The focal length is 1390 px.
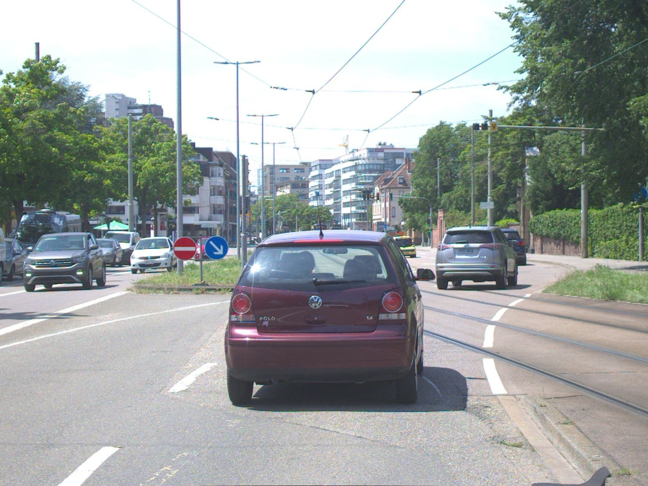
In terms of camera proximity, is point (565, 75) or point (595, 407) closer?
point (595, 407)

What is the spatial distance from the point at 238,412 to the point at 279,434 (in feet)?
3.45

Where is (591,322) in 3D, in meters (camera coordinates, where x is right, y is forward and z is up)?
(4.26, 22.10, -1.26)

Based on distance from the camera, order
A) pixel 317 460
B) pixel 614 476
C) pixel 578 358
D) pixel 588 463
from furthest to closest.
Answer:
pixel 578 358 → pixel 317 460 → pixel 588 463 → pixel 614 476

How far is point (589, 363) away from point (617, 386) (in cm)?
239

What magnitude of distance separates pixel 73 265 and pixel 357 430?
27.1 metres

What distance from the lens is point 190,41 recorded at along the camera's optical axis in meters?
37.7

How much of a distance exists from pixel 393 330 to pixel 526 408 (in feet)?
4.84

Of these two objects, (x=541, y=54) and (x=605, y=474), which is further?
(x=541, y=54)

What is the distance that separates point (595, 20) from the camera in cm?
4762

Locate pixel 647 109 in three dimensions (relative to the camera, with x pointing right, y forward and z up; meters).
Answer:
(10.71, 46.01, 4.39)

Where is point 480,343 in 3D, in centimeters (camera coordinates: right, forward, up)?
(203, 1809, -130)

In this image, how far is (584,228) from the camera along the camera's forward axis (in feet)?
239

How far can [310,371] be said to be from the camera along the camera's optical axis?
1081 centimetres

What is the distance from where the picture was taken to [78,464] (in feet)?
29.2

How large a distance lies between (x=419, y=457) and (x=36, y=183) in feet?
183

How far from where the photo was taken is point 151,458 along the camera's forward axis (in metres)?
9.31

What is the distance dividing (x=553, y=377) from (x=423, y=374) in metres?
1.34

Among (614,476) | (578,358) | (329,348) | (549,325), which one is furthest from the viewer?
(549,325)

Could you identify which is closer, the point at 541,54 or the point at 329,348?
the point at 329,348

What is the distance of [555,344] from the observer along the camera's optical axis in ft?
58.6

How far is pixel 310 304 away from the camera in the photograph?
10.9m

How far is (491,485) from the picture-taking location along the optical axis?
27.2ft
